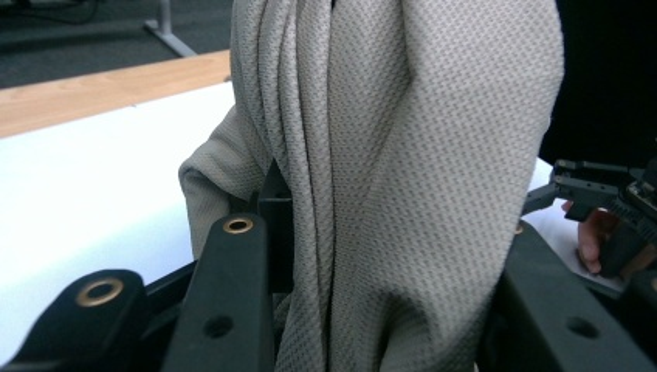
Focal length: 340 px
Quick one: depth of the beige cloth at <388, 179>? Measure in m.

0.063

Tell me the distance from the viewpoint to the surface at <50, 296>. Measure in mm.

209

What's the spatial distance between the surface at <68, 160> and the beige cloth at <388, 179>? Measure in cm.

31.9

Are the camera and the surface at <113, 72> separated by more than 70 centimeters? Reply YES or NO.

NO

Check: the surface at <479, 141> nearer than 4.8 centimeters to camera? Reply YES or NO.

NO

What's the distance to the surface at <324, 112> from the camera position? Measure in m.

0.075

